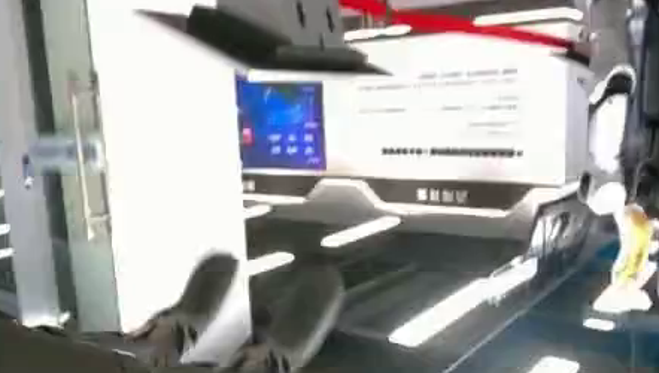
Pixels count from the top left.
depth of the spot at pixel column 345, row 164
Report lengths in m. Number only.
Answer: 8.71
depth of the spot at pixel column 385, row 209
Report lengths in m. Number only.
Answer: 8.45
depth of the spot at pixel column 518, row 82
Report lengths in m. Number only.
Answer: 7.43
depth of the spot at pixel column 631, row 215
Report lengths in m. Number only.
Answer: 1.78
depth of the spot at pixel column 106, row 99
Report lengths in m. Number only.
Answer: 3.19
